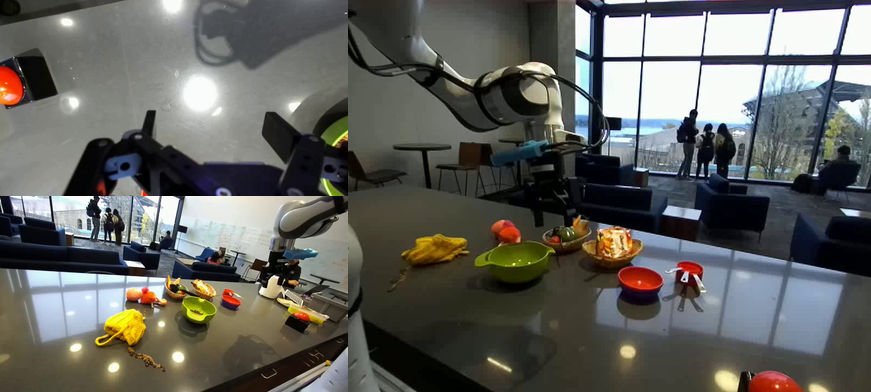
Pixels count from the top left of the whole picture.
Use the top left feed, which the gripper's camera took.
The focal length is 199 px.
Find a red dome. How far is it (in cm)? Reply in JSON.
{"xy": [9, 86], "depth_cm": 45.4}
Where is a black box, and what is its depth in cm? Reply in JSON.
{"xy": [37, 76], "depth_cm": 51.1}
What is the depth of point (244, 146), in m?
0.455
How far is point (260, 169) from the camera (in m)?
0.093
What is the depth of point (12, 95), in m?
0.464
